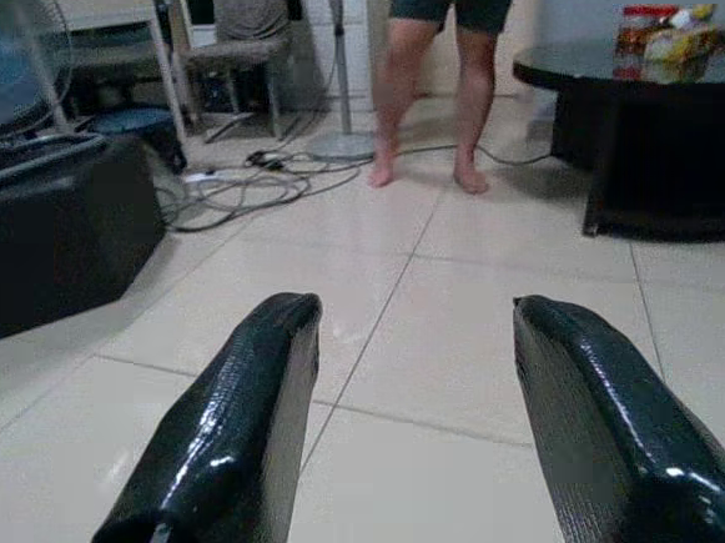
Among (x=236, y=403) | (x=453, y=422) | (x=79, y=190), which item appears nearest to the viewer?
(x=236, y=403)

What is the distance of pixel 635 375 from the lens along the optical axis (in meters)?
0.066

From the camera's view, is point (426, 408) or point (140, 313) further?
point (140, 313)

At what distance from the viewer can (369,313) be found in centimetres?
110.9

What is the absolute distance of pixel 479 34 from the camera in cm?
144.8

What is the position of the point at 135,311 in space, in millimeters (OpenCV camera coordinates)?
(-517, 91, 1183)

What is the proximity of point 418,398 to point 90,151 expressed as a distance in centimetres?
95.7

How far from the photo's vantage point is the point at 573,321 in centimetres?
8.1

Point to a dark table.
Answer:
[648, 127]

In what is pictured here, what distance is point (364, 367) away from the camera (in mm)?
977

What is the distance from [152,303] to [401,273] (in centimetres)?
58.5

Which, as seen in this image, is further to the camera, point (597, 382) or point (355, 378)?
point (355, 378)

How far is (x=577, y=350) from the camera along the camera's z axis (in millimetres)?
73

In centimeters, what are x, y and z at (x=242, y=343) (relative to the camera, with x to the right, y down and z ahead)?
(-1.7, 1.1, 7.6)

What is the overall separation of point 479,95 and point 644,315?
844 mm

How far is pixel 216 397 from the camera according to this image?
0.213 ft

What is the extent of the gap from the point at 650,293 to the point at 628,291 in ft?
0.148

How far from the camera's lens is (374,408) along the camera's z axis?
897mm
